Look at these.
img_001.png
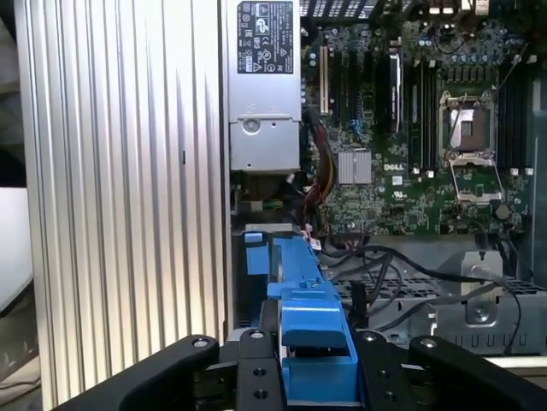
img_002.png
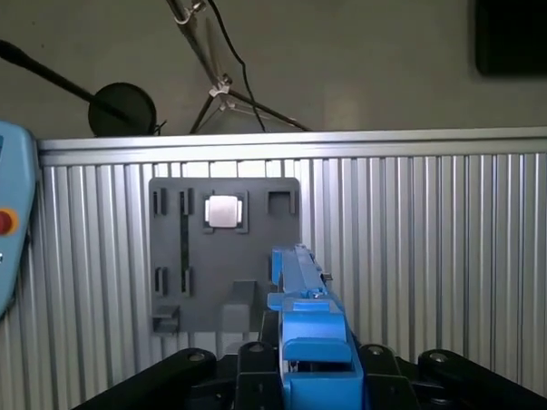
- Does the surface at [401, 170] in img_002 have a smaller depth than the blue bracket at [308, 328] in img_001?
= Nope
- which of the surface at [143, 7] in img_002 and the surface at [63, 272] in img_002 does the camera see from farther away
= surface at [143, 7] in img_002
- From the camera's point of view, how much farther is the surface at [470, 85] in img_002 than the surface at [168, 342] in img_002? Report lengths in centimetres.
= 84.0
